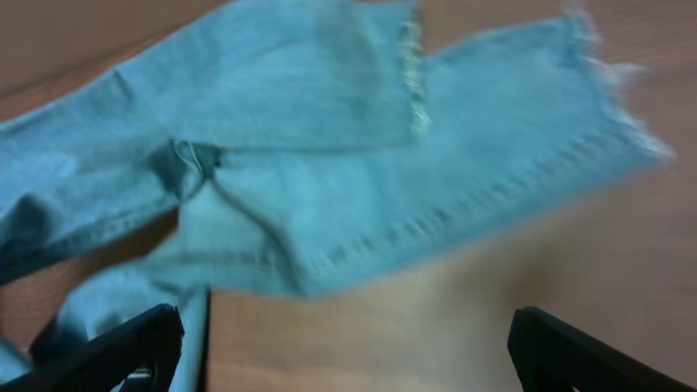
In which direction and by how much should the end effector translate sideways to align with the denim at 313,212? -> Looks like 1.2 inches to the left.
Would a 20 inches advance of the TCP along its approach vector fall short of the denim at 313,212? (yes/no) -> no
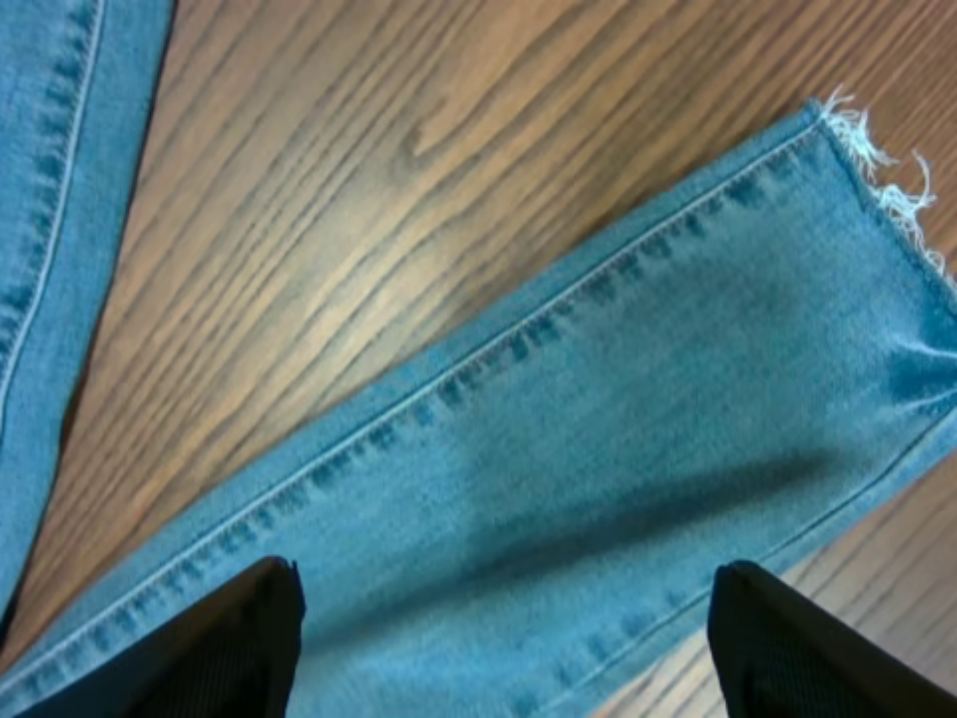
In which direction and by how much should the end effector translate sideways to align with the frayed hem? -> Looks like 4.4 inches to the right.
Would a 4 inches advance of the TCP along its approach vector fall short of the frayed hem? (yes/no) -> yes
